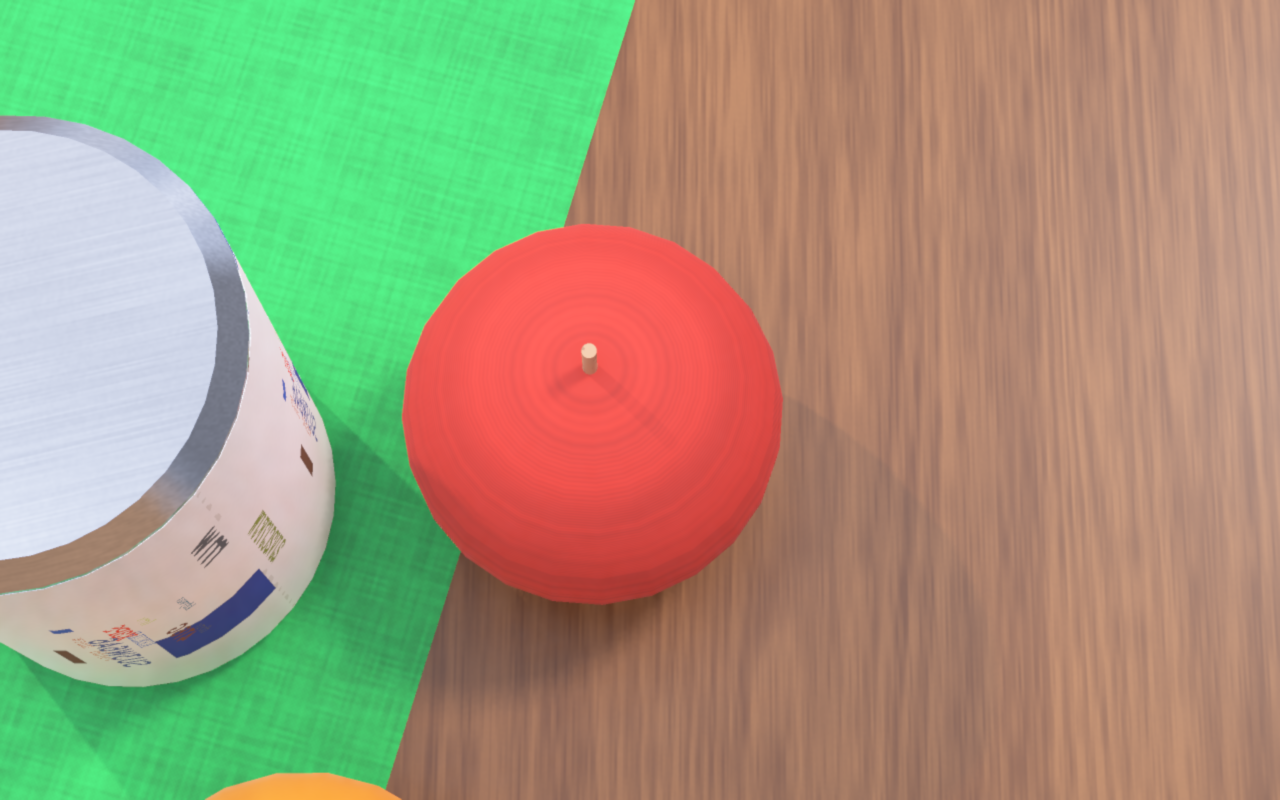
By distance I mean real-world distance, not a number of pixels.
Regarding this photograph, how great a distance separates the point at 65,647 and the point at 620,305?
10.9cm

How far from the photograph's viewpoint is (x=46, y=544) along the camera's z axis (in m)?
0.32

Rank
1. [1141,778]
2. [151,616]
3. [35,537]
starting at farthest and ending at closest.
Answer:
[1141,778]
[151,616]
[35,537]

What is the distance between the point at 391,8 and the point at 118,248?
0.473ft

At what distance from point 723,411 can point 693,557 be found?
0.03m

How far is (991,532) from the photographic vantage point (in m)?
0.44

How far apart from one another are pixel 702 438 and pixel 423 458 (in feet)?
0.16

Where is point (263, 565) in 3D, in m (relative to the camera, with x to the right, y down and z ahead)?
(-0.065, 0.029, 0.390)

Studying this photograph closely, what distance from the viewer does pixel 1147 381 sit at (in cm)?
44.5

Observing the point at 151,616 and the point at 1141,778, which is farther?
the point at 1141,778

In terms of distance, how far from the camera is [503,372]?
0.38 m

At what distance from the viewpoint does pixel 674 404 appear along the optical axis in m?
0.38

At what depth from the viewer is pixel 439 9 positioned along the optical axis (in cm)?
46.4

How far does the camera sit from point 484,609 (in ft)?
1.42

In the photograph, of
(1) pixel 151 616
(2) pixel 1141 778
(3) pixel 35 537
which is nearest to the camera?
(3) pixel 35 537

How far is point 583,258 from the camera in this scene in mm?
390

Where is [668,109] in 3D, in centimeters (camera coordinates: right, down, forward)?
(0.6, -5.9, 45.9)

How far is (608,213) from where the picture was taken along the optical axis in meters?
0.45

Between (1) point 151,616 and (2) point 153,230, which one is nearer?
(2) point 153,230

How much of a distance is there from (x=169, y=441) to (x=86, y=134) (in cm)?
5.1

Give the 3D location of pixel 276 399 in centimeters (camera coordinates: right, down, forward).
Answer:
(-5.8, 0.0, 36.2)

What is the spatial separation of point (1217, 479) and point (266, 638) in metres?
0.19
